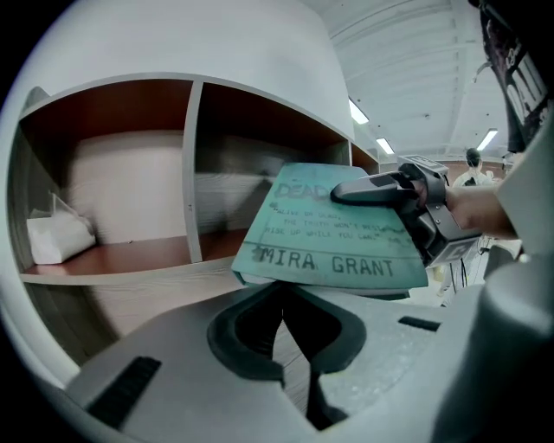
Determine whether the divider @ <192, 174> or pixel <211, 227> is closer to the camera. divider @ <192, 174>
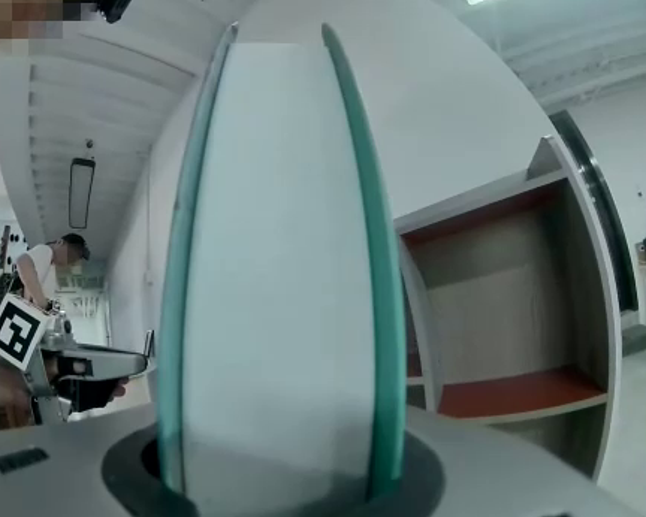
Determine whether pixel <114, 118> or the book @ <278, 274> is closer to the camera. book @ <278, 274>
